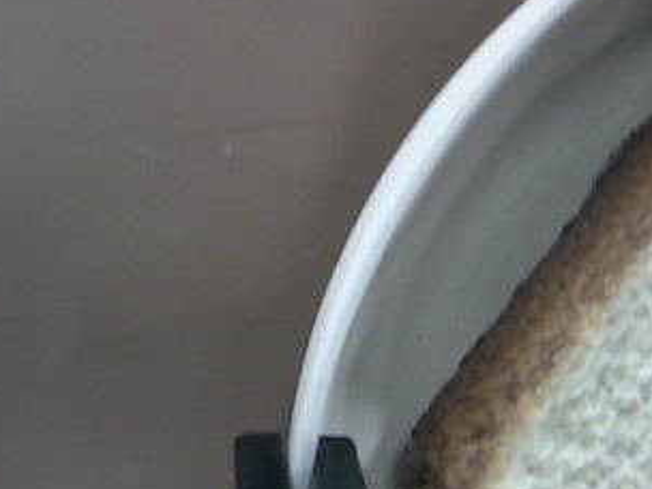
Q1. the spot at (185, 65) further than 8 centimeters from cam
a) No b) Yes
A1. b

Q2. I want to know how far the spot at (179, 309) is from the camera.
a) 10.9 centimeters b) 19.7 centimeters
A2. b

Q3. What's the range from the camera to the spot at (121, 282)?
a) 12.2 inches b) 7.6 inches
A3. b

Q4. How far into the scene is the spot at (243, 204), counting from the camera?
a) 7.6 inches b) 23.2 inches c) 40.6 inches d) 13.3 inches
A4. a

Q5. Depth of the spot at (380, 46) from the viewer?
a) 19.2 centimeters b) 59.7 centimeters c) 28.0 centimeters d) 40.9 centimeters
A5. a

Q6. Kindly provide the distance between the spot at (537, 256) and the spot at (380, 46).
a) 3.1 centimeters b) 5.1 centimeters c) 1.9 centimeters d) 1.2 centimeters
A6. b

